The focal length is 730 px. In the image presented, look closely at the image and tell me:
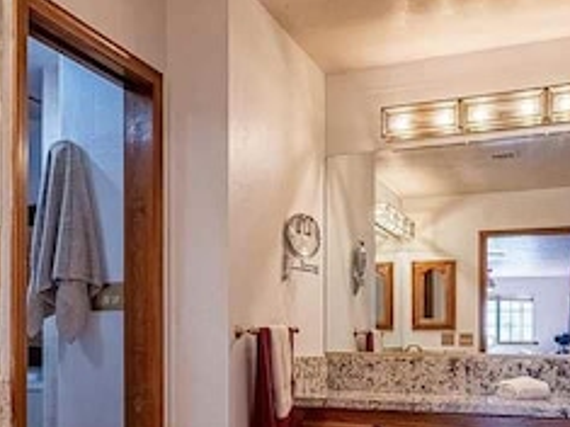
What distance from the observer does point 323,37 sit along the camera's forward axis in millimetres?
3275

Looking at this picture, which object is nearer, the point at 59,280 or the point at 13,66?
the point at 13,66

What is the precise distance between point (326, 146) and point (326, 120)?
13cm

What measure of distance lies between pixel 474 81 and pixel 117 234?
5.72ft

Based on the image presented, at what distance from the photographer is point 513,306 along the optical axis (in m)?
3.22

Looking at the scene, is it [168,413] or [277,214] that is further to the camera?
[277,214]

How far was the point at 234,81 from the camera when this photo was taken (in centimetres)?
269

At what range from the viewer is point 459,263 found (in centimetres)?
334

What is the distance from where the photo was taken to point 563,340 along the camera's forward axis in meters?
3.14

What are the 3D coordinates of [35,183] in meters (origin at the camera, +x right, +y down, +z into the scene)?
(-1.23, -0.14, 3.56)

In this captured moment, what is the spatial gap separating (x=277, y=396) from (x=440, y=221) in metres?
1.26

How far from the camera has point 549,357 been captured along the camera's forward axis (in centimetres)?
313

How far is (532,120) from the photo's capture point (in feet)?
10.8

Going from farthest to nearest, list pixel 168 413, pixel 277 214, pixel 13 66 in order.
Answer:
pixel 277 214 > pixel 168 413 > pixel 13 66

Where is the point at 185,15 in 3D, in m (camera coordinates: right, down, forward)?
(-0.37, -0.70, 2.76)

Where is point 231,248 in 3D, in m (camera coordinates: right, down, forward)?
(-0.19, 0.13, 2.57)

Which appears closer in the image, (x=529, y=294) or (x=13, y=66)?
(x=13, y=66)

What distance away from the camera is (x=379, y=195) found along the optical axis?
3.54 m

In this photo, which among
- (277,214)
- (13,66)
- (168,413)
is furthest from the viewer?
(277,214)

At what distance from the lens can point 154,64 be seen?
2.67 metres

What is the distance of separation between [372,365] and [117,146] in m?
1.52

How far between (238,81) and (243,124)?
0.51 feet

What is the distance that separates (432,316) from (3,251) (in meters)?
2.06
